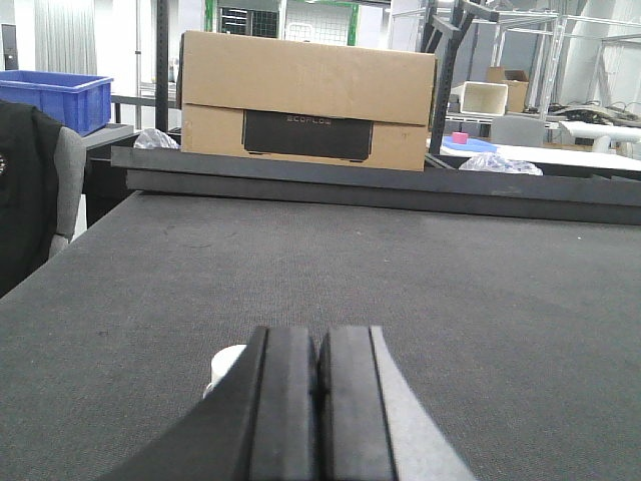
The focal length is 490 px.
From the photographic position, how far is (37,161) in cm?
104.6

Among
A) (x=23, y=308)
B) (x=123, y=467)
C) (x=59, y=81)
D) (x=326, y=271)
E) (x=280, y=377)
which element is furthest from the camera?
(x=59, y=81)

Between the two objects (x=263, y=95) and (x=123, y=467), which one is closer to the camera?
(x=123, y=467)

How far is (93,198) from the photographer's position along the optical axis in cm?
129.5

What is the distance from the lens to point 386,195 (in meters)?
0.941

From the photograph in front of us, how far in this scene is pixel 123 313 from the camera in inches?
19.46

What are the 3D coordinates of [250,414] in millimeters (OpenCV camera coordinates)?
(-9, 31, 78)

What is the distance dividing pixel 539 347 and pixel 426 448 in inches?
18.35

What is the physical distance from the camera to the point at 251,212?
33.85 inches

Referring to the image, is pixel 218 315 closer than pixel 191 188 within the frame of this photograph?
Yes

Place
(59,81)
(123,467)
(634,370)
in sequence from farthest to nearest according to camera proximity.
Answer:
(59,81)
(634,370)
(123,467)

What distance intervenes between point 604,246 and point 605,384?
0.455 metres

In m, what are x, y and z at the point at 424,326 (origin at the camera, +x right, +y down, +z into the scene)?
(0.118, 0.110, 0.505)

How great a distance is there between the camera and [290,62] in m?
0.892

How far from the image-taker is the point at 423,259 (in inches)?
27.31

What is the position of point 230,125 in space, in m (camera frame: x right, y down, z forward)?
(-0.144, -0.171, 0.911)

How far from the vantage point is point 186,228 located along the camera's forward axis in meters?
0.755

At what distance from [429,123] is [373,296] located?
0.532 m

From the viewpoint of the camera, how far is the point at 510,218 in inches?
36.45

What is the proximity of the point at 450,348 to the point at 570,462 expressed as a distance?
14.6 cm

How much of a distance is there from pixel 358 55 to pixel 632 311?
0.591 metres

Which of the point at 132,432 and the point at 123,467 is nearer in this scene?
the point at 123,467

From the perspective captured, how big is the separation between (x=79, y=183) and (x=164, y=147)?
254 mm
